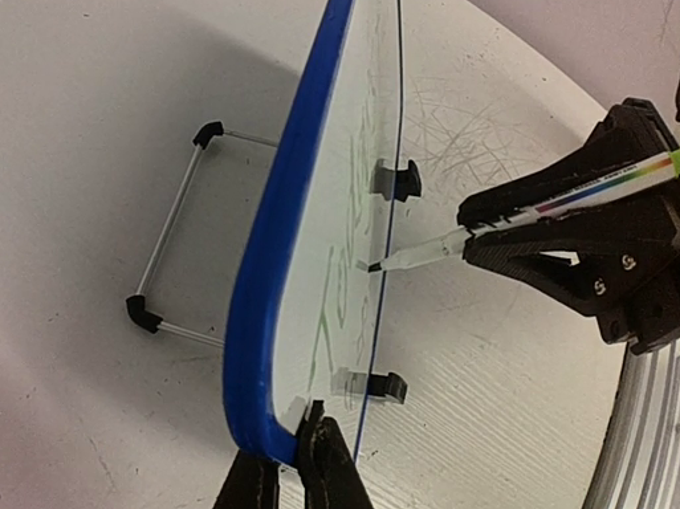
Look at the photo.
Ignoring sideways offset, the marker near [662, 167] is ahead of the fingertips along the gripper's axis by 55 mm.
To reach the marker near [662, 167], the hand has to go right.
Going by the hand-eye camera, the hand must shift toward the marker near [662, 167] up.
